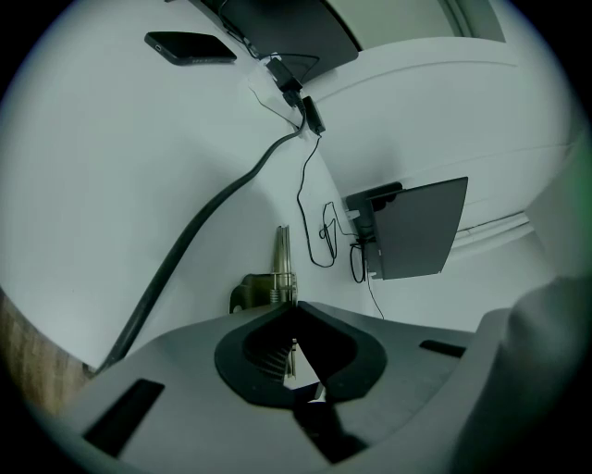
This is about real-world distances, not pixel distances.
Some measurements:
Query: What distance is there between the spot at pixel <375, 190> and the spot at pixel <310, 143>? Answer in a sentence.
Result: The distance from the spot at pixel <375, 190> to the spot at pixel <310, 143> is 309 mm.
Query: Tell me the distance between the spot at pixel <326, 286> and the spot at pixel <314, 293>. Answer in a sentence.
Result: The direct distance between the spot at pixel <326, 286> and the spot at pixel <314, 293> works out to 58 mm.
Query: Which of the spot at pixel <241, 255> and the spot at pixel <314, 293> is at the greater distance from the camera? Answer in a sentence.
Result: Of the spot at pixel <241, 255> and the spot at pixel <314, 293>, the more distant from the viewpoint is the spot at pixel <314, 293>.
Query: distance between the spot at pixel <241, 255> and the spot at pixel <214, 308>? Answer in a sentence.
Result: distance from the spot at pixel <241, 255> to the spot at pixel <214, 308> is roughly 50 mm
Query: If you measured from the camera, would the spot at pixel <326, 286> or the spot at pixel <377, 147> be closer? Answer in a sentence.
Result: Of the spot at pixel <326, 286> and the spot at pixel <377, 147>, the camera is closer to the spot at pixel <326, 286>.
